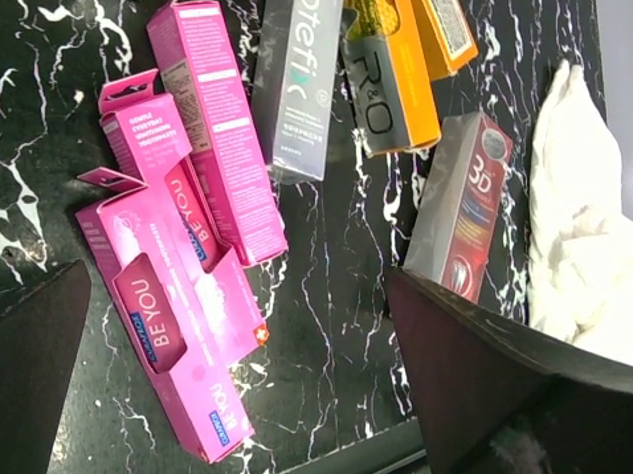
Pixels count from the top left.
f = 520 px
left or right of the jaws: the pink boxes seen at (174, 327)
left
What's the along-axis gap between the gripper tips and the pink boxes seen at (174, 327)?
around 5.6 cm
